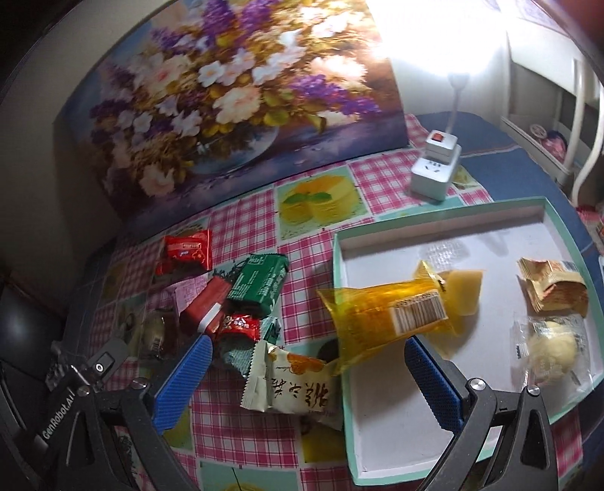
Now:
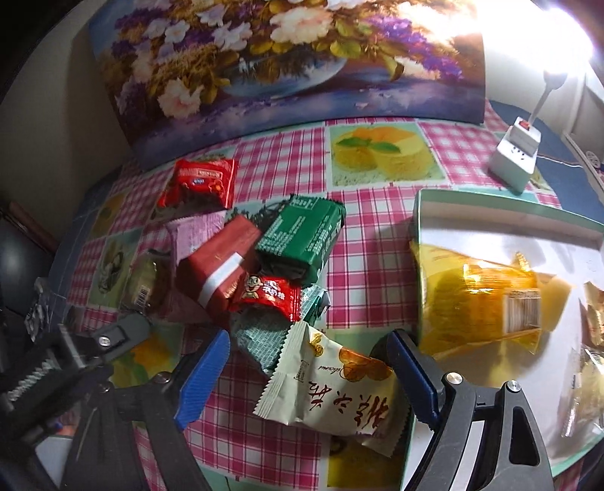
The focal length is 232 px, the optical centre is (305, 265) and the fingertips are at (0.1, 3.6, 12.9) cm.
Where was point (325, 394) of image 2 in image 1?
[282, 385]
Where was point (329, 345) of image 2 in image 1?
[280, 352]
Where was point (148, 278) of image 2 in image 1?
[159, 330]
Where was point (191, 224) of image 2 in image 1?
[184, 286]
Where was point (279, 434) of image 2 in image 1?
[264, 425]
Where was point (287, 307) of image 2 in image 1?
[251, 332]
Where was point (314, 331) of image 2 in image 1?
[271, 346]
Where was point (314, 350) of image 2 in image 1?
[271, 357]
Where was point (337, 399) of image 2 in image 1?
[291, 388]
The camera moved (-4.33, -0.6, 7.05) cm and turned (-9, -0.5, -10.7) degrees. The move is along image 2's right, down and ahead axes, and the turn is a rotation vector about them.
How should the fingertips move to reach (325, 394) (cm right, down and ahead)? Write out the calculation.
Match in image 1: (282, 385)
Lens distortion: large, but it has little effect on this depth
With the camera's turn undone = (282, 385) rotated by (9, 0.5, 10.7) degrees = (268, 336)
Parallax in y = 336 - 394 = -58 px
Pixels from centre = 336 - 265 = 71 px
Depth = (focal length * move down - pixels from centre * move ahead) / parallax = (232 * (-0.6) - 71 * 7.05) / (-58) = (-139.2 - 500.55) / (-58) = -639.75 / (-58) = 11.0 cm
Right of the camera: about 1.0 cm
Down from the camera: about 6.8 cm
Offset = (right, down, depth) - fingertips = (1.0, 6.8, 11.0) - (0.1, 3.6, 12.9) = (0.9, 3.2, -1.9) cm
If I closed now, would that point be between the fingertips? no
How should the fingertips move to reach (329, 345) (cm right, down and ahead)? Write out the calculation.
Match in image 1: (280, 352)
Lens distortion: small
With the camera's turn undone = (280, 352) rotated by (9, 0.5, 10.7) degrees = (271, 307)
Parallax in x = 271 - 329 = -58 px
Pixels from centre = 271 - 305 = -34 px
Depth = (focal length * move right - pixels from centre * move ahead) / parallax = (232 * (-4.33) - (-34) * 7.05) / (-58) = (-1004.56 - (-239.7)) / (-58) = -764.86 / (-58) = 13.2 cm
Right of the camera: about 1.4 cm
Down from the camera: about 4.7 cm
Offset = (right, down, depth) - fingertips = (1.4, 4.7, 13.2) - (0.1, 3.6, 12.9) = (1.3, 1.1, 0.3) cm
If I closed now, would that point be between the fingertips? maybe
